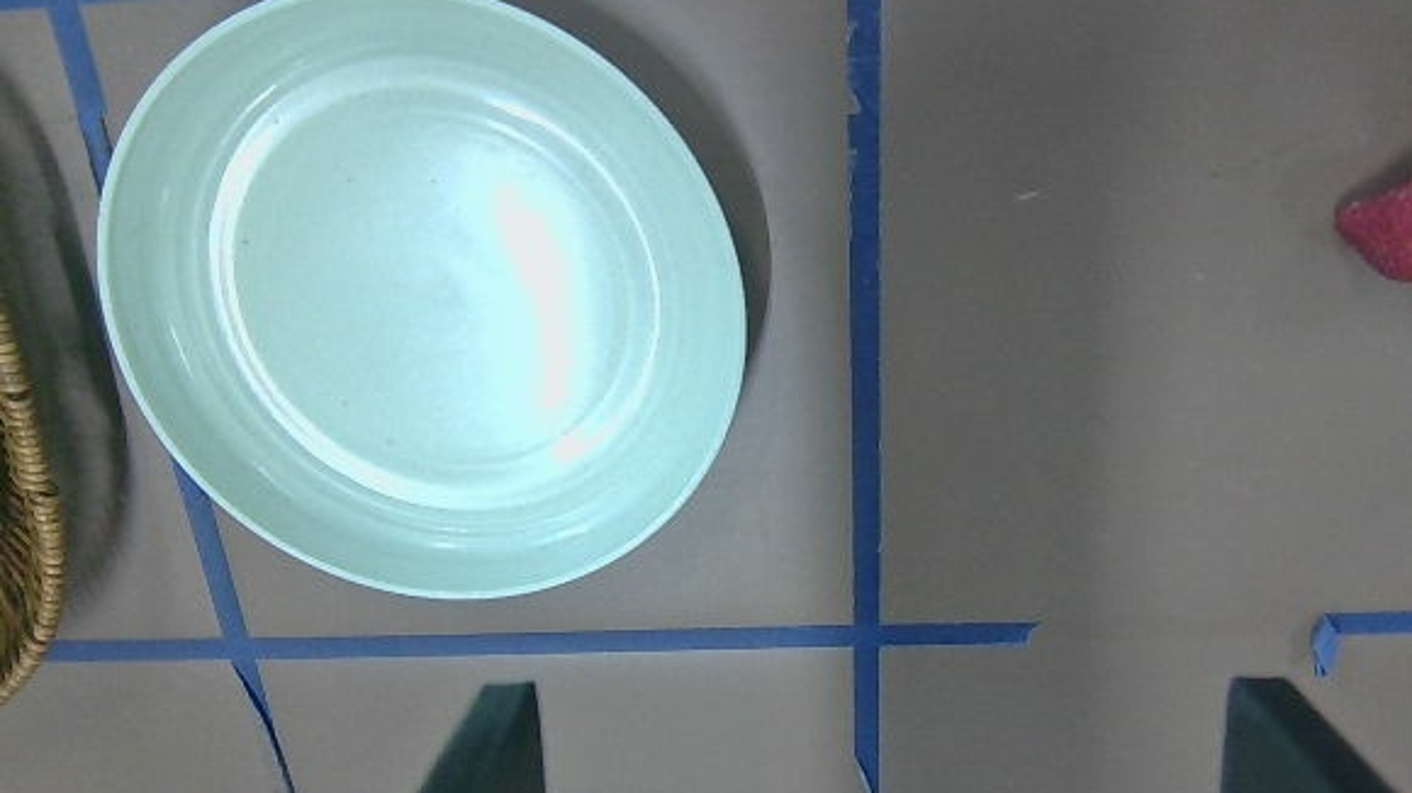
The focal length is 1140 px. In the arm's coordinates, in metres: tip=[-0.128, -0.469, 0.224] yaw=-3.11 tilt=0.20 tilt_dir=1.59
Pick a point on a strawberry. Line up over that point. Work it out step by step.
Strawberry: at (1408, 229)
Going straight down, the gripper lands at: (849, 276)
Gap right in the image ≈ 0.163 m
Gap up in the image ≈ 0.019 m
Image right, in the arm's axes = (cos(yaw), sin(yaw)) = (cos(-3.11), sin(-3.11)) = (-1.000, -0.032)
Image up, in the arm's axes = (-sin(yaw), cos(yaw)) = (0.032, -1.000)
Move = gap right * image right + gap up * image up = 0.163 * (-1.000, -0.032) + 0.019 * (0.032, -1.000) = (-0.162, -0.024) m
Goal = tip + move = (-0.128, -0.469) + (-0.162, -0.024) = (-0.290, -0.493) m
Distance to move = sqrt((-0.162)^2 + (-0.024)^2) = 0.164 m
Lined up already (within 0.02 m)? 0.164 >= 0.02, so no
